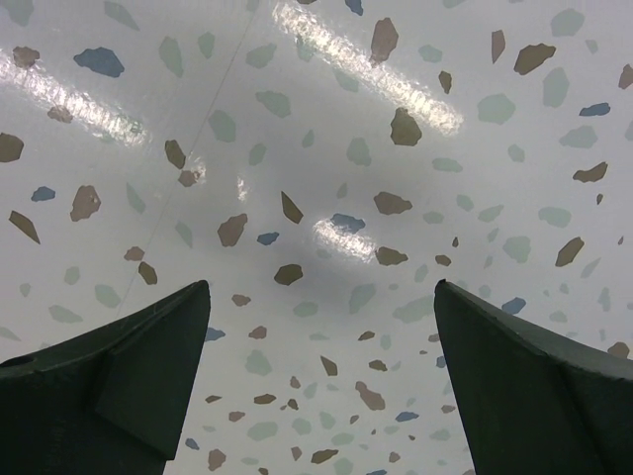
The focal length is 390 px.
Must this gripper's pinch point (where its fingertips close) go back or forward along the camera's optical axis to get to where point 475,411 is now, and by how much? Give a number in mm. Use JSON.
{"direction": "back", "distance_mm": 39}

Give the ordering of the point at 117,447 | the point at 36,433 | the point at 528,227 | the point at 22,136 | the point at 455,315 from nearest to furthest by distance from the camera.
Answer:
the point at 36,433 < the point at 117,447 < the point at 455,315 < the point at 22,136 < the point at 528,227

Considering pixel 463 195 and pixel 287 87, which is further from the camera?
pixel 463 195

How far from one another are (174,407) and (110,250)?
0.117 m

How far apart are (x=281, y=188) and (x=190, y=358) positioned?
0.322ft

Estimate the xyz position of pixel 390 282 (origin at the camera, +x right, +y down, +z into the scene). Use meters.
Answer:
(0.038, 0.022, 0.225)

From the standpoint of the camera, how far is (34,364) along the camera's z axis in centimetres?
7.0

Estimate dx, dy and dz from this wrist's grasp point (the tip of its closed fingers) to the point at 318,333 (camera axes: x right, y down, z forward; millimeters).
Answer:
(-2, 36, 84)

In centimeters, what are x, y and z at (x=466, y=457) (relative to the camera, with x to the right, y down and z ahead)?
(10.7, 16.1, 29.1)

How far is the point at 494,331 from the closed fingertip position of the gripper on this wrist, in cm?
6.8

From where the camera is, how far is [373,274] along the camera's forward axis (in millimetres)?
221

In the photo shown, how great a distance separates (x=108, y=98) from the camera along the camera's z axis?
0.172 metres

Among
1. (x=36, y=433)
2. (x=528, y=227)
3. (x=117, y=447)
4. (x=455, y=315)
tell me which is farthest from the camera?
(x=528, y=227)

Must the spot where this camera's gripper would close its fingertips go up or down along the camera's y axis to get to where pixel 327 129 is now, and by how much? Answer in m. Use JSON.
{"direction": "up", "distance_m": 0.073}

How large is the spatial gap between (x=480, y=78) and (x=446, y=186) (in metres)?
0.054

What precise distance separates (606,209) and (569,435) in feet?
0.658

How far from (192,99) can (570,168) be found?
0.197m

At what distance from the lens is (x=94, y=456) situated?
0.076m

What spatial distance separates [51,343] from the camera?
0.217 metres

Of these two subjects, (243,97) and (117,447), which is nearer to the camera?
(117,447)

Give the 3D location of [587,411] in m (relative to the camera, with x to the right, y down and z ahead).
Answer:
(0.043, 0.028, 0.063)

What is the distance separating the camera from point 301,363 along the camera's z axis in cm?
24.0

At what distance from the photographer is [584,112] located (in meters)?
0.197

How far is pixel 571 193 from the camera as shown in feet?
0.703

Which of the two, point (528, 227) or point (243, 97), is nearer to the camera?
point (243, 97)

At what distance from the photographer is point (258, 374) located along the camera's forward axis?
0.240m

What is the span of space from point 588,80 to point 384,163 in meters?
0.109
